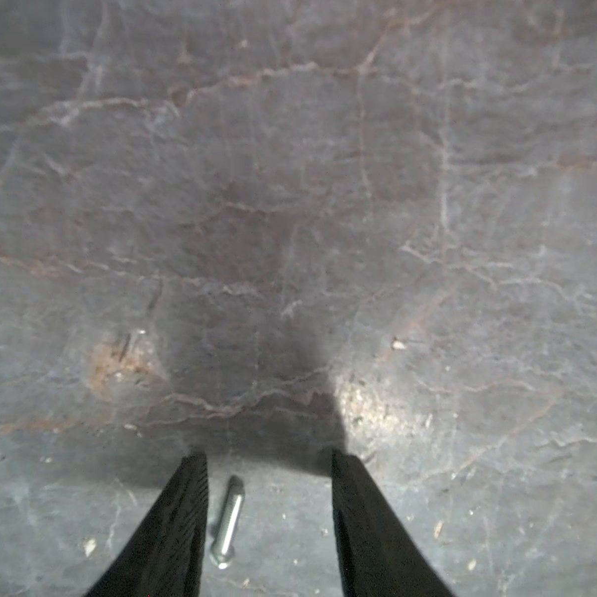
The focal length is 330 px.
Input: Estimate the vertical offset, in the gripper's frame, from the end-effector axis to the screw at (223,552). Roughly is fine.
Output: down: 3 cm
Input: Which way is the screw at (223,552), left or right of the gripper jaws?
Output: left
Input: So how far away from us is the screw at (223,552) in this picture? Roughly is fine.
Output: 10 cm
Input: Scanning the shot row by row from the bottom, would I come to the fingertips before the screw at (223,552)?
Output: no
